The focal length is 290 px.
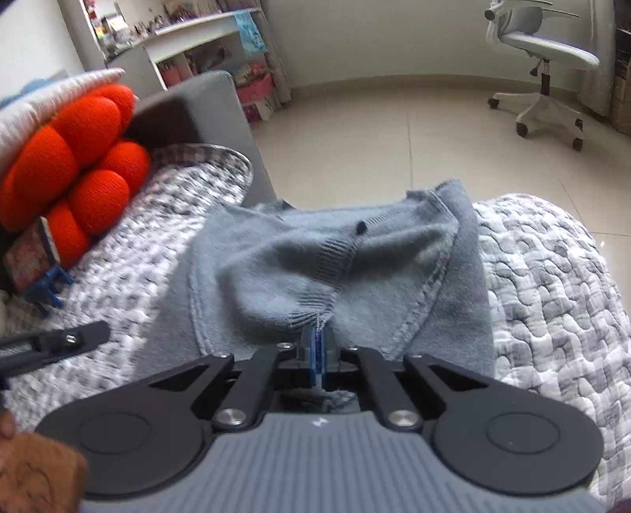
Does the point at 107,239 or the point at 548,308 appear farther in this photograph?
the point at 107,239

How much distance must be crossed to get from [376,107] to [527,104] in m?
0.854

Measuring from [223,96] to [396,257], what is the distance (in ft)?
1.792

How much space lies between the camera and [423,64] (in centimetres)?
144.0

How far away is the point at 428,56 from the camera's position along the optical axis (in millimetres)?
1387

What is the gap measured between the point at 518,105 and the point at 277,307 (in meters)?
1.666

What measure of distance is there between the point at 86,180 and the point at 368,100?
5.165 feet

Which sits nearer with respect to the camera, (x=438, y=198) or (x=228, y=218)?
(x=438, y=198)

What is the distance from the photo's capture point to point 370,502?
1.34 inches

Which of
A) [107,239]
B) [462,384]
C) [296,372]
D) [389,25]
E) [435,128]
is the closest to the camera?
[462,384]

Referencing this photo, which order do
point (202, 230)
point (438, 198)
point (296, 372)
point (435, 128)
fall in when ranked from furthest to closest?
point (435, 128)
point (202, 230)
point (438, 198)
point (296, 372)

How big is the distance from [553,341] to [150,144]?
2.316 feet

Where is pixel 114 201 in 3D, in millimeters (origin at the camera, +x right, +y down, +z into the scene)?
(-336, -101, 396)

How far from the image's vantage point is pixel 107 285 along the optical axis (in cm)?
28.7

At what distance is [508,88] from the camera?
52.66 inches

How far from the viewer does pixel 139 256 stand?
313 millimetres

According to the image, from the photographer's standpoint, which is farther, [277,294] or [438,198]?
[438,198]

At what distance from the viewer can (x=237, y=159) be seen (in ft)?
1.743

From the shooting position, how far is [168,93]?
470 millimetres

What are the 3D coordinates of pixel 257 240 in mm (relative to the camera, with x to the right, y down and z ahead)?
(-56, -20, 274)

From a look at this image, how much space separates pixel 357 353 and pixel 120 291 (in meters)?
0.289

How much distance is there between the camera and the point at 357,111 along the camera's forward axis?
1.449m

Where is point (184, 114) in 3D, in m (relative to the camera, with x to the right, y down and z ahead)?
(-0.248, -0.277, 0.460)
